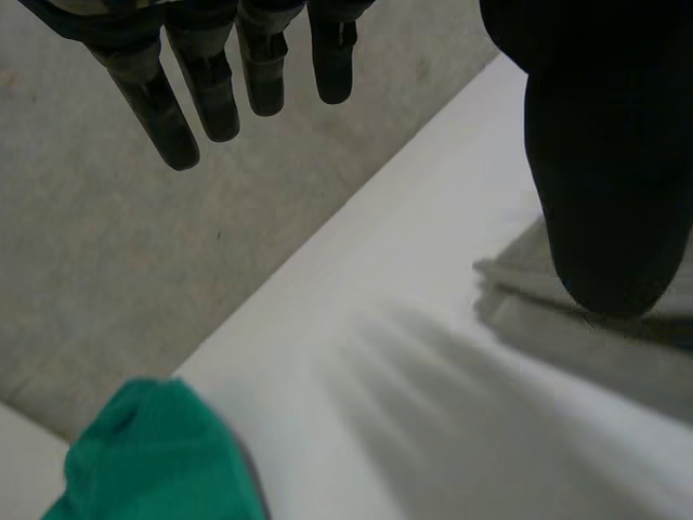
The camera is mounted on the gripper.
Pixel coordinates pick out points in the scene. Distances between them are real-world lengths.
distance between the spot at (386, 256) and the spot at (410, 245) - 3.1 cm.
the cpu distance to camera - No cpu in view.
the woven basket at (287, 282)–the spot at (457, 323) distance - Not in frame.
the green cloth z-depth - 28.7 cm.
